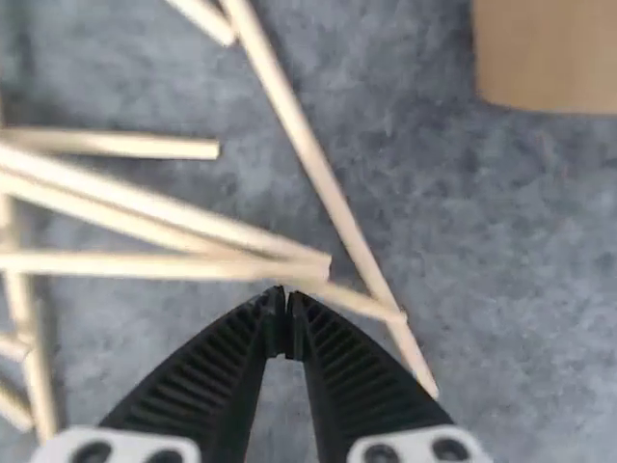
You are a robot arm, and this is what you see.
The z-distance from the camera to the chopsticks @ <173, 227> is 119 millimeters.
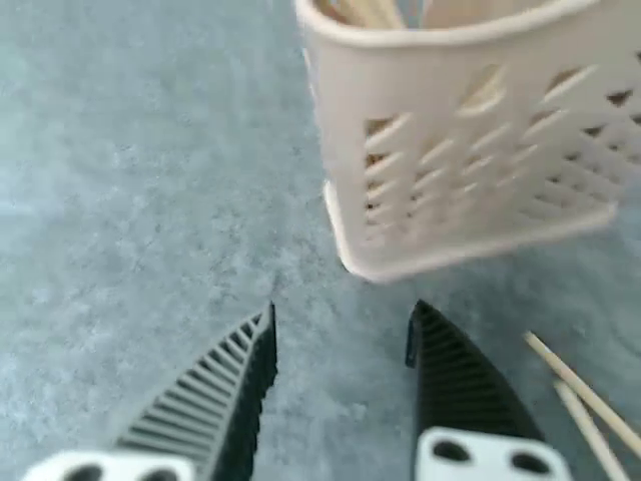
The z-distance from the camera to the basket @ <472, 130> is 127 millimeters.
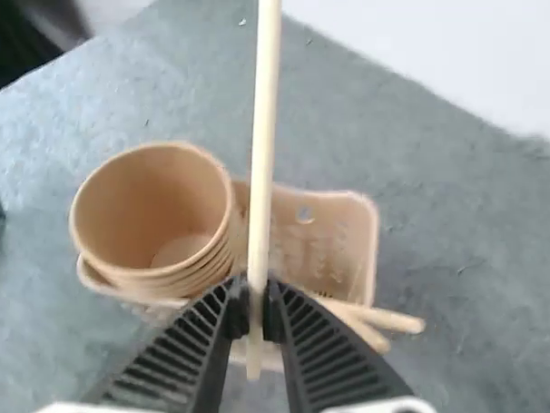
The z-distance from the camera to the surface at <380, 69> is 489 millimeters.
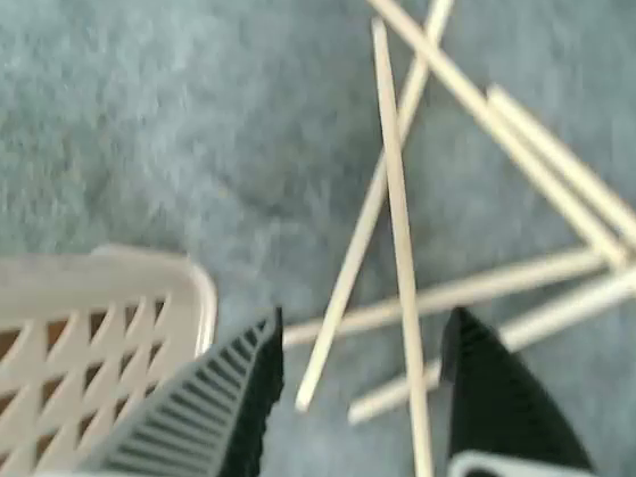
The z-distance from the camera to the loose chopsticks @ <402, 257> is 189 millimeters.
